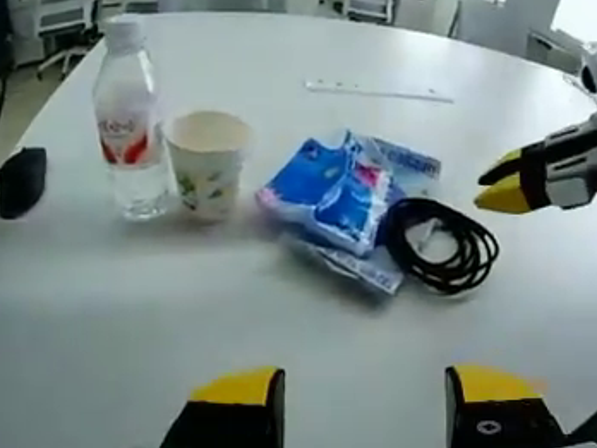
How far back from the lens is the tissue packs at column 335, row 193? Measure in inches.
approx. 12.0 in
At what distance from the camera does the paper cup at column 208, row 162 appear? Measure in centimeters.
approx. 26.9 cm
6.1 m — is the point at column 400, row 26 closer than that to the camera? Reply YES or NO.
YES
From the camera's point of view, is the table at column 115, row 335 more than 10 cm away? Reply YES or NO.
YES
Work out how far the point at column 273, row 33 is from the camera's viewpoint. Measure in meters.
approx. 0.805 m
